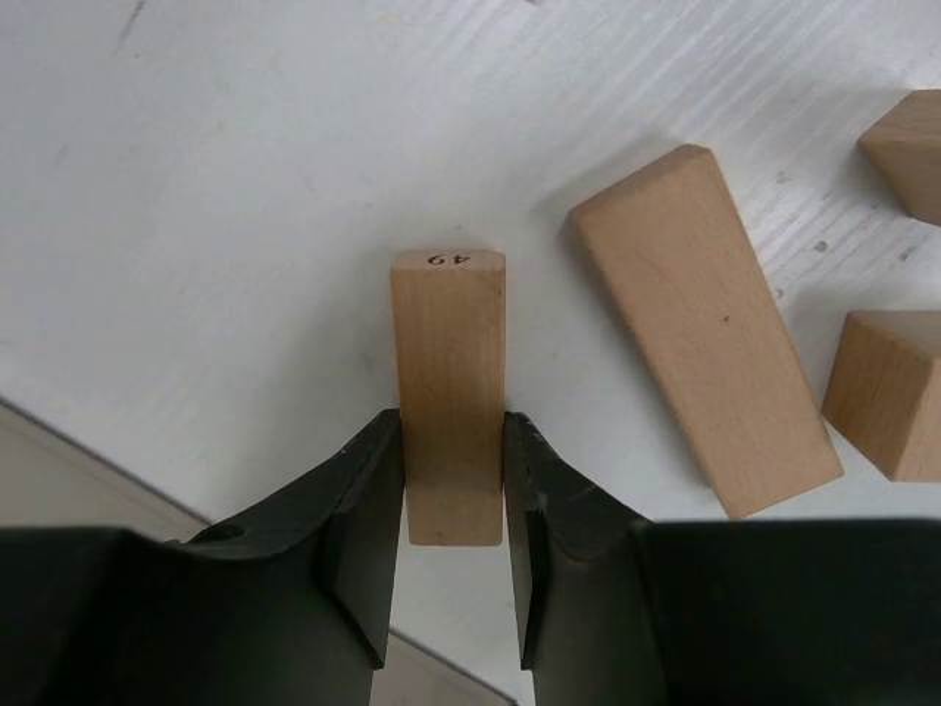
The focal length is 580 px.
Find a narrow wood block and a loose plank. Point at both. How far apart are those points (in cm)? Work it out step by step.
Narrow wood block: pixel (449, 339), depth ≈ 12.6 cm
Loose plank: pixel (705, 372), depth ≈ 12.9 cm
Difference in the image plane ≈ 5.8 cm
Depth difference = 12.9 - 12.6 = 0.3 cm
Distance = √(difference in the image plane² + depth difference²) = √(5.8² + 0.3²) = 5.8 cm
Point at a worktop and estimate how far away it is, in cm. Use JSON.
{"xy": [222, 177], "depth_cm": 12.9}
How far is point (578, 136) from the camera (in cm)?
12.3
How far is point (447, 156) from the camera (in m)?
0.126
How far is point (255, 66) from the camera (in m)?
0.119
